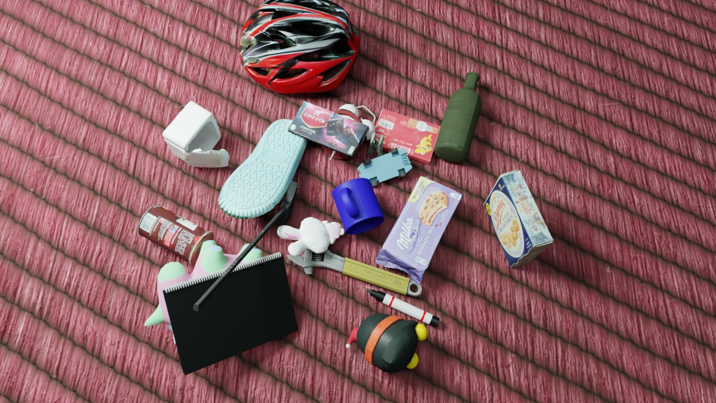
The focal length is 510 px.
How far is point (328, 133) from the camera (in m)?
1.026
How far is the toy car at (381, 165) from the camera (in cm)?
105.5
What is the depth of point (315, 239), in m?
0.955
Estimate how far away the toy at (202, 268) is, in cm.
91.6
